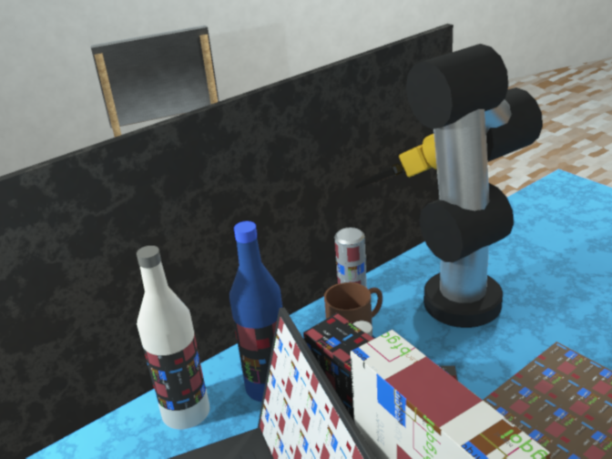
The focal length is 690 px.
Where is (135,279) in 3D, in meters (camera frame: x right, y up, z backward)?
(-0.361, -0.105, -1.450)

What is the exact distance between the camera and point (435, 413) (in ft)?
2.079

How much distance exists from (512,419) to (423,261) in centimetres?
47.5

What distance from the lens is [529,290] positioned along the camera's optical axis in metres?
1.278

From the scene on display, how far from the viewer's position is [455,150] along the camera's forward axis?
1.076m

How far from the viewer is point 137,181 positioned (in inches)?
53.84

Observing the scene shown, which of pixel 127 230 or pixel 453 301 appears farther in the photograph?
pixel 127 230

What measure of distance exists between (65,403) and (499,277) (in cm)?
93.3

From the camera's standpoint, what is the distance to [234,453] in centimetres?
98.9

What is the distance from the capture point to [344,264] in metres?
1.244

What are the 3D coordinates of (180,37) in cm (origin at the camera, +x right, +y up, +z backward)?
(-45.1, 69.0, -247.7)

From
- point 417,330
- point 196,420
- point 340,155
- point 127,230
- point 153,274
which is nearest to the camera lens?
point 153,274

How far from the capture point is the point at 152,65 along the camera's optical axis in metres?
2.489

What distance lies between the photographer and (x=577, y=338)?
115.8 centimetres

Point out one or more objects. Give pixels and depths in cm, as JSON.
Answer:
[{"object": "bottle", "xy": [170, 348], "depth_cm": 97.0}, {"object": "can", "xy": [351, 256], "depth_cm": 123.1}]

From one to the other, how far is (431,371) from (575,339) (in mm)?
577

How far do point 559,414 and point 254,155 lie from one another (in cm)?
84.4

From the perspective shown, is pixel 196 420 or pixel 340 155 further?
pixel 340 155
